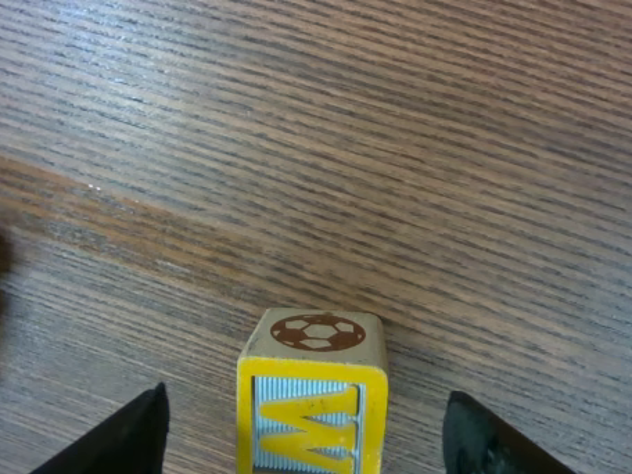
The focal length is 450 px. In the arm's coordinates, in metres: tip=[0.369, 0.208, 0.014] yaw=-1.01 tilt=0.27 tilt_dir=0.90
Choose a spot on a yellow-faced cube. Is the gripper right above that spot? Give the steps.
Yellow-faced cube: at (312, 369)
Spot straight below the gripper: (305, 413)
Offset right in the picture: about 0.003 m
Offset up in the picture: about 0.015 m
Picture right, in the arm's axes = (cos(yaw), sin(yaw)) = (cos(-1.01), sin(-1.01)) = (0.532, -0.847)
Picture up, in the arm's axes = (-sin(yaw), cos(yaw)) = (0.847, 0.532)
Move = offset right * picture right + offset up * picture up = 0.003 * (0.532, -0.847) + 0.015 * (0.847, 0.532) = (0.014, 0.005) m
New position = tip + move = (0.369, 0.208) + (0.014, 0.005) = (0.383, 0.213) m
Distance to move = sqrt(0.014^2 + 0.005^2) = 0.015 m
Lined up (within 0.02 m)? 0.015 < 0.02, so yes
